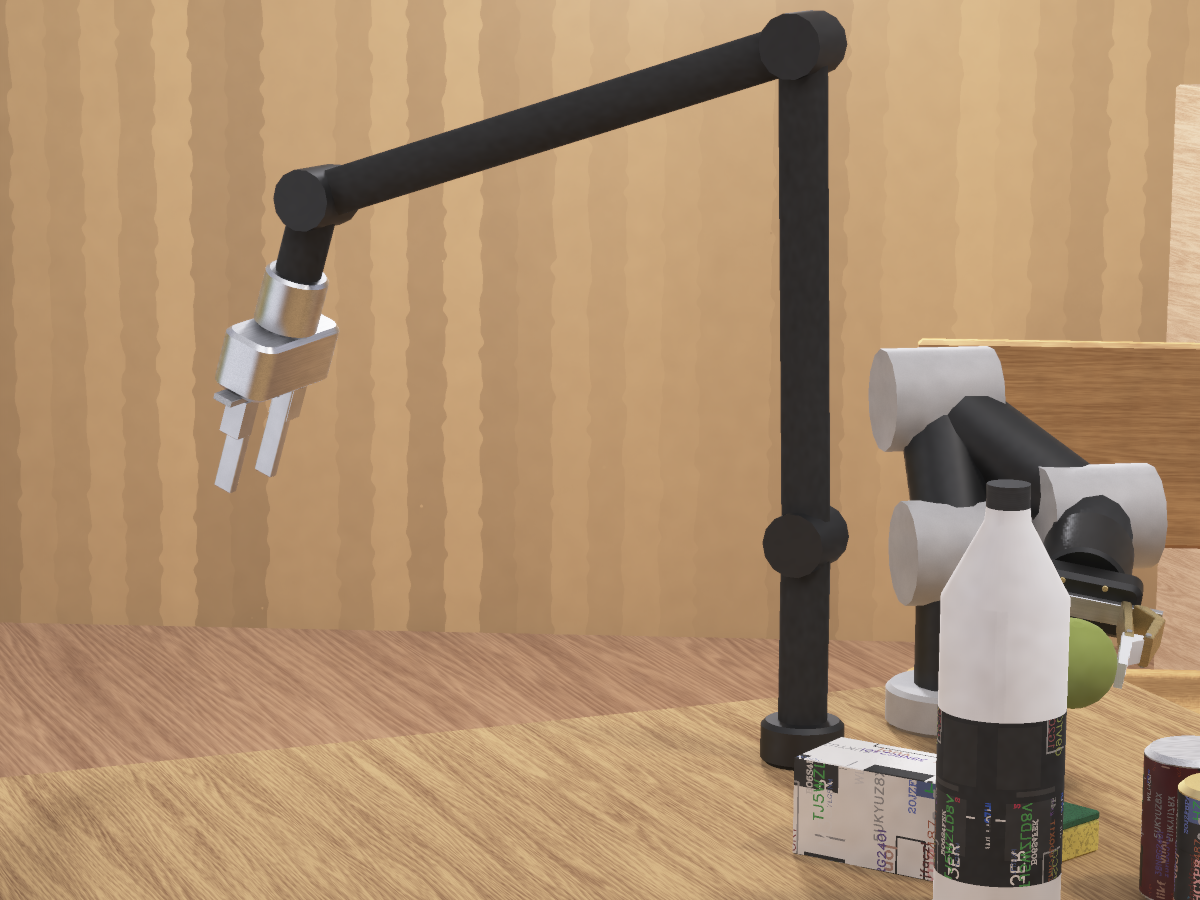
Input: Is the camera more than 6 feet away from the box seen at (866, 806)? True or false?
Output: True
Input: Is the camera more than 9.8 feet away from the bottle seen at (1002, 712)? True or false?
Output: False
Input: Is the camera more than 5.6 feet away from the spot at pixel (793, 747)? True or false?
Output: True
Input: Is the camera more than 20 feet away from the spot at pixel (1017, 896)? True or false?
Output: False
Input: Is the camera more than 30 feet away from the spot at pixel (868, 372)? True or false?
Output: False
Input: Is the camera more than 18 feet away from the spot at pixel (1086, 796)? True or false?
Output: False
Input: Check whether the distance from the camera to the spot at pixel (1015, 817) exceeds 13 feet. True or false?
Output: False
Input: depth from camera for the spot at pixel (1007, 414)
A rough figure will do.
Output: 9 feet
